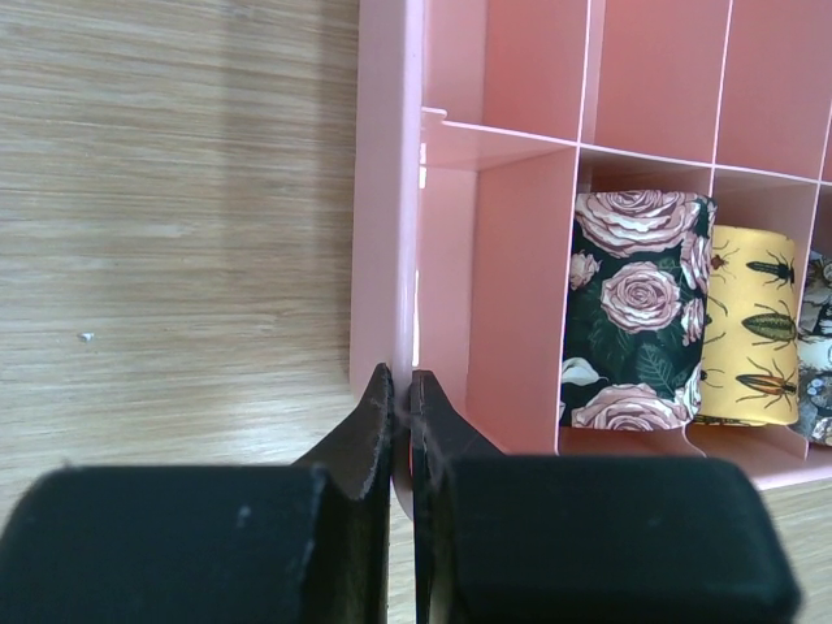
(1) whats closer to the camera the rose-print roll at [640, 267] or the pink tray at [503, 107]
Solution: Looks like the rose-print roll.
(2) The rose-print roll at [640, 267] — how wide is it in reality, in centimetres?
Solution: My estimate is 4.4 cm.
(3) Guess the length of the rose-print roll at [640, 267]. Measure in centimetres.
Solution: I make the rose-print roll at [640, 267] about 7.6 cm.
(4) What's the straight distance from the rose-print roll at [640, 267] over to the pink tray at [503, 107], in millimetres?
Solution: Close to 86 mm.
